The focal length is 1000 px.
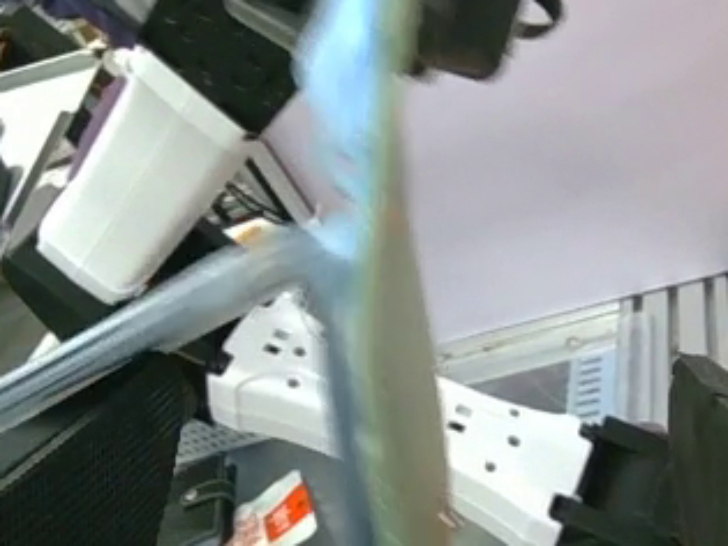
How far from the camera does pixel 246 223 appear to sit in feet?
2.661

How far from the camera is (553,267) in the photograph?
2.663 feet

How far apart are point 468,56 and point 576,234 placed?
0.594 metres

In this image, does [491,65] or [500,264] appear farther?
[500,264]

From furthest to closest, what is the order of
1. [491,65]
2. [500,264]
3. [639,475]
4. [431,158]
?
[500,264] → [431,158] → [639,475] → [491,65]

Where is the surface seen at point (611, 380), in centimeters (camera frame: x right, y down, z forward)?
(19.1, 8.2, 75.2)

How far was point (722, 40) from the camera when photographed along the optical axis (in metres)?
0.648

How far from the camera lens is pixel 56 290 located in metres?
0.495

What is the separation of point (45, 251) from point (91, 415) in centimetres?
39.4

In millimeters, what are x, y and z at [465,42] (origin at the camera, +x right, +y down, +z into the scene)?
(22, -49, 208)

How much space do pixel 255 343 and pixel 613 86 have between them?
1.100 ft

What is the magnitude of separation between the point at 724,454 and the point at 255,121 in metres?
0.287

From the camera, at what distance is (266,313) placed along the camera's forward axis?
52.8 cm

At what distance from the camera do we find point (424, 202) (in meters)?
0.801

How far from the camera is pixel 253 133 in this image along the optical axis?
0.386 m

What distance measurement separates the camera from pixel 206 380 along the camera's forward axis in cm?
51.9

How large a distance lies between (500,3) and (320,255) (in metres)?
0.122

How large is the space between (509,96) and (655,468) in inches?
12.90

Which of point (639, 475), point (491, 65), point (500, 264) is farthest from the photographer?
point (500, 264)

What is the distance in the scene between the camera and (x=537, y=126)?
0.728 metres

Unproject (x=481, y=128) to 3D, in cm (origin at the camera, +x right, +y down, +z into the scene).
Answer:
(9.0, -10.9, 74.2)

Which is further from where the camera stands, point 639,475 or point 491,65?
point 639,475
